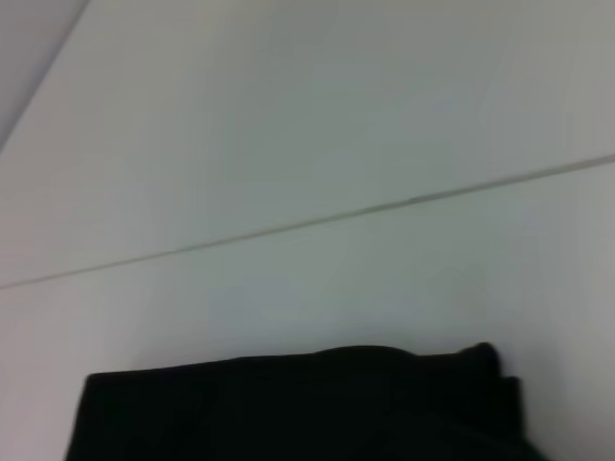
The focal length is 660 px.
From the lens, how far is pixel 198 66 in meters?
0.62

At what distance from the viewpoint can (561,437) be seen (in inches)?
9.69

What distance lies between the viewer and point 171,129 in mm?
583

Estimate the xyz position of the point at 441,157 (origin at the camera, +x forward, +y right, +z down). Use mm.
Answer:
(367, 75, -41)

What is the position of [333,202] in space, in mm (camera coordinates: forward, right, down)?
(400, 16, -17)

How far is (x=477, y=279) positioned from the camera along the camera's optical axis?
1.008ft

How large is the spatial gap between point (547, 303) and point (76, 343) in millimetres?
336

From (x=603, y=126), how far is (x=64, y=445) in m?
0.36

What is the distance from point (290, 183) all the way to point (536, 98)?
16.3 centimetres

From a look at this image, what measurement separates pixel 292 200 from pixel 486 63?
5.66 inches

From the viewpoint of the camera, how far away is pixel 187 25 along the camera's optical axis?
69.5cm

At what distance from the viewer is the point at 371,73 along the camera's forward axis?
1.487ft

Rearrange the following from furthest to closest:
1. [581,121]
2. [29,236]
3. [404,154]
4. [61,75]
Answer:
[61,75] > [29,236] > [404,154] > [581,121]

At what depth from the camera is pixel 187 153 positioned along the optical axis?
541mm

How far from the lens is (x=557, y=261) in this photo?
0.947ft

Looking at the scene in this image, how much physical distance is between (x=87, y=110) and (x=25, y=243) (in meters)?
0.18

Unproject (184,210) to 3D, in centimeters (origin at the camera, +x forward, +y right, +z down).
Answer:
(49.5, -9.2, -1.5)

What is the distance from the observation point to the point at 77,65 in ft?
2.73

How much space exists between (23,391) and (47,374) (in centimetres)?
2.5

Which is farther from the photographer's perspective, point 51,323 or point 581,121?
point 51,323

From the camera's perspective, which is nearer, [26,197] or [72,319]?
[72,319]

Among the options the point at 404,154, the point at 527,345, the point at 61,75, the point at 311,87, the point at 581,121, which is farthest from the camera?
the point at 61,75

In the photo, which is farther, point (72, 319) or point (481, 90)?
point (72, 319)
